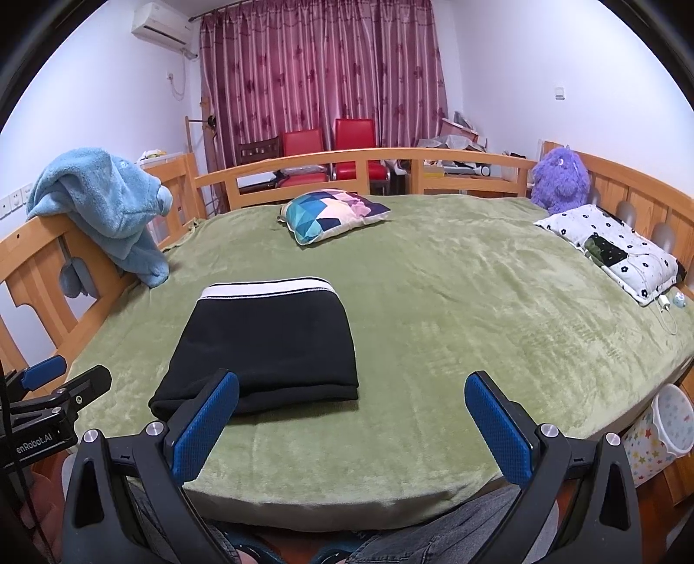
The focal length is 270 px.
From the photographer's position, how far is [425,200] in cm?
115.9

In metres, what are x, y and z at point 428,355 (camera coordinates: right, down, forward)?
(0.127, 0.099, 0.426)

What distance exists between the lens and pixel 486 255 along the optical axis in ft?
2.329

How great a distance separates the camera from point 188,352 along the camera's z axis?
39.2 centimetres

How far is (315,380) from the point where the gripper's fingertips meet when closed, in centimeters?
22.7

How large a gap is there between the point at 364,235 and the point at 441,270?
32.4 cm

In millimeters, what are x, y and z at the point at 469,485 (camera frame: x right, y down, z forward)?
(148, 239, 252)

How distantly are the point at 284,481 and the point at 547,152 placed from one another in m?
1.842

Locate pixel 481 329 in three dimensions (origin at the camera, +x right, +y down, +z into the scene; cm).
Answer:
(24.5, 6.3, 46.4)

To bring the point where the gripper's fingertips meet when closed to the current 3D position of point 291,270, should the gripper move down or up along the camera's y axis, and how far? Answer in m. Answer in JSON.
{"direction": "up", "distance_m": 0.104}

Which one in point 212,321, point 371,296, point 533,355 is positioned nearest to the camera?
point 533,355

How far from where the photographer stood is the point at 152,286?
0.700 meters

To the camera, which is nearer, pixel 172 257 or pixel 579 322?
pixel 579 322

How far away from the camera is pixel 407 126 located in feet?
7.193

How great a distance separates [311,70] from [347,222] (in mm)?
2091

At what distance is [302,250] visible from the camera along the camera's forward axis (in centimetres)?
81.2

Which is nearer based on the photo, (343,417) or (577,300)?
(343,417)

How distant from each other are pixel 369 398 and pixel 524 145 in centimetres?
195.5

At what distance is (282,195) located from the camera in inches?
47.96

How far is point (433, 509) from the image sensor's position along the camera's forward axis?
0.843 ft

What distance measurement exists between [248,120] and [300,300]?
2441 millimetres

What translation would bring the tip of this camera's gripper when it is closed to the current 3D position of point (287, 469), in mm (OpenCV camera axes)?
(-82, 182, 149)

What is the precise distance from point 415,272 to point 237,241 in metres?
0.684

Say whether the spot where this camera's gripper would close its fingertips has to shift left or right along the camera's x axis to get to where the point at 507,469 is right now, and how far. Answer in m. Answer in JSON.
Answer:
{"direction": "right", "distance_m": 0.051}

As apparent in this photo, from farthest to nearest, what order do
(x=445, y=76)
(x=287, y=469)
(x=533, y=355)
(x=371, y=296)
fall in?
(x=445, y=76) > (x=371, y=296) > (x=533, y=355) > (x=287, y=469)

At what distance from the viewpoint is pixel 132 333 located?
1.663 ft

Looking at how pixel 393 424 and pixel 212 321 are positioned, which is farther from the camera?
pixel 212 321
